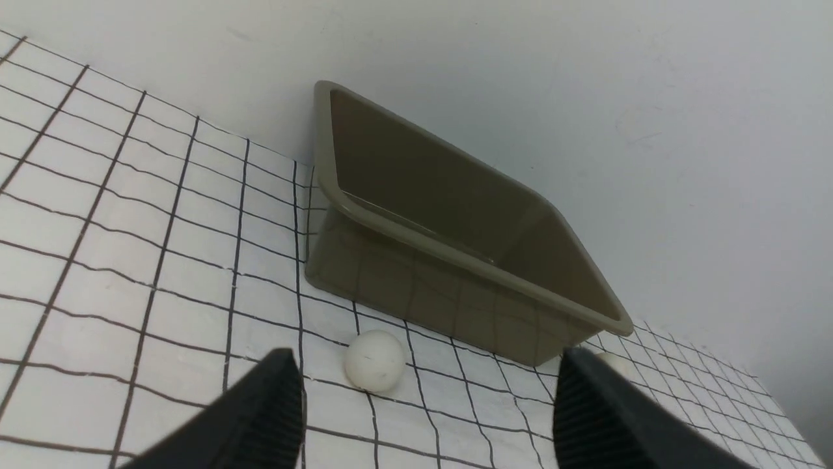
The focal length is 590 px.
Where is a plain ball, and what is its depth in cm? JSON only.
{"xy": [374, 357], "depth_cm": 38.1}
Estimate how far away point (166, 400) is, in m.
0.302
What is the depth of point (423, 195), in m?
0.620
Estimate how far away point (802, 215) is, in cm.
71.4
